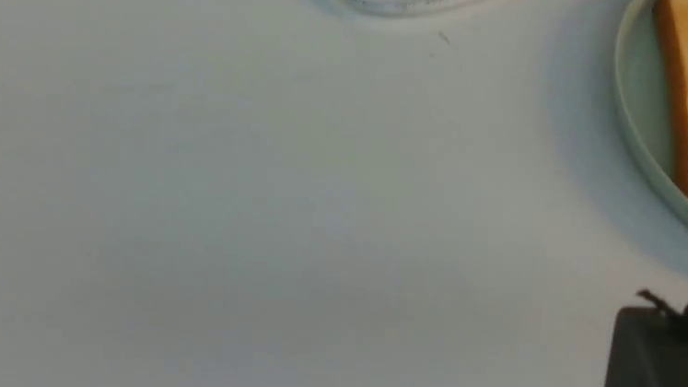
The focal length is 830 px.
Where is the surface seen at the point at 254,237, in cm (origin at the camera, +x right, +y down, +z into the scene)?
(-3.7, 1.8, 34.5)

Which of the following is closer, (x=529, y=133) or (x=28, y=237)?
(x=28, y=237)

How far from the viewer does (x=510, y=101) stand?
39.7 centimetres

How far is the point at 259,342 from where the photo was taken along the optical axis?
324 millimetres

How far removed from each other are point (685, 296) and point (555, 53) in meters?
0.13

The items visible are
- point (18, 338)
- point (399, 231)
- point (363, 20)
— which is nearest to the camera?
point (18, 338)

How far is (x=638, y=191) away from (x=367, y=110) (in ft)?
0.42

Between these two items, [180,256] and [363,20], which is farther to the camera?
[363,20]

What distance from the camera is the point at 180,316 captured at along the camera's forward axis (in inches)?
12.76

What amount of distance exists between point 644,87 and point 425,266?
15.1cm

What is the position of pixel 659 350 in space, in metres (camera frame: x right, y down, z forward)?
(0.038, 0.019, 0.102)

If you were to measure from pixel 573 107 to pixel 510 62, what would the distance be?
3.8 cm

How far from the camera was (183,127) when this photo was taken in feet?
1.20

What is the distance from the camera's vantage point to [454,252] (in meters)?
0.35

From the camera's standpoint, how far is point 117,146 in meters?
0.36

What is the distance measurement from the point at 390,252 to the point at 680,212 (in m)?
0.13

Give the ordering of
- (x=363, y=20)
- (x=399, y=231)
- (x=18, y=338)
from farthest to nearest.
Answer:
1. (x=363, y=20)
2. (x=399, y=231)
3. (x=18, y=338)

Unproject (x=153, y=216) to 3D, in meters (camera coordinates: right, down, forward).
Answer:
(-0.078, 0.009, 0.343)

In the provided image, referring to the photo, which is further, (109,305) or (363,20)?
(363,20)

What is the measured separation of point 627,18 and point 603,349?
17.0cm

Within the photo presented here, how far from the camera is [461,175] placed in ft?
1.23

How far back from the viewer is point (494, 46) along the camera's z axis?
41.2 cm

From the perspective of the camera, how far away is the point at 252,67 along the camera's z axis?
15.21 inches
